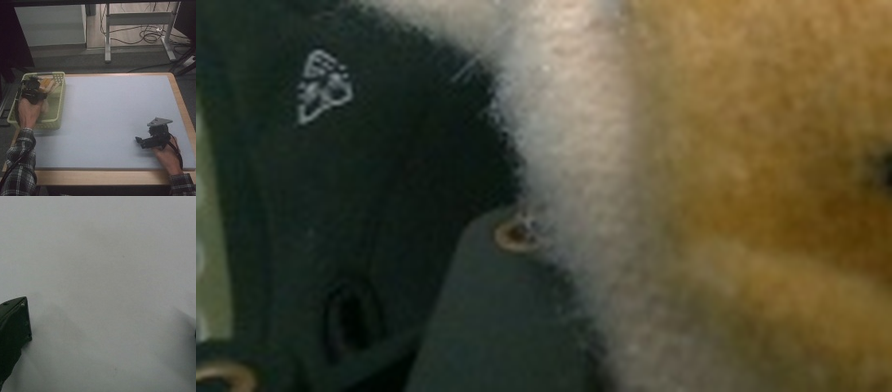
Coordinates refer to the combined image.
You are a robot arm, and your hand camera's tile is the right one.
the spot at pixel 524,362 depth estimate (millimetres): 71
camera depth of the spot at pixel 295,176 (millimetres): 175
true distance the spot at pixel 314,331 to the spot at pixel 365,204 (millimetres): 23
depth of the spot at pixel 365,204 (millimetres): 162
